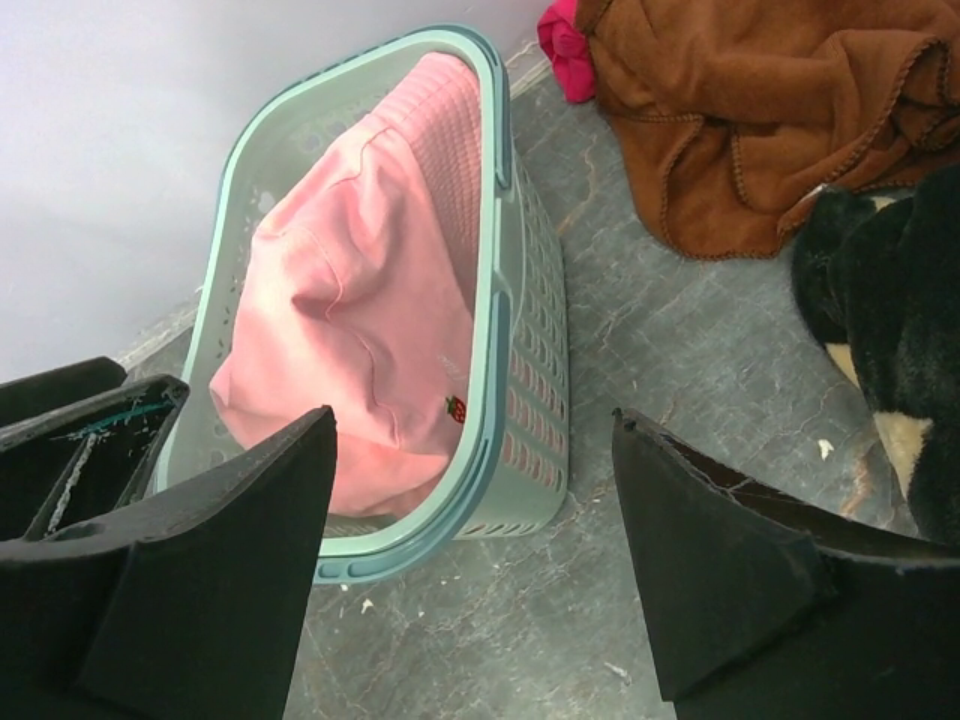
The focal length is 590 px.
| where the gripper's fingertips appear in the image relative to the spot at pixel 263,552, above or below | above |
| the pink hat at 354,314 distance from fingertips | 14.7 centimetres |
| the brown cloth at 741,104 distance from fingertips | 32.2 centimetres |
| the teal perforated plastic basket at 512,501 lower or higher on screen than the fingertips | lower |
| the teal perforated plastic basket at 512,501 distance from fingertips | 14.7 centimetres |
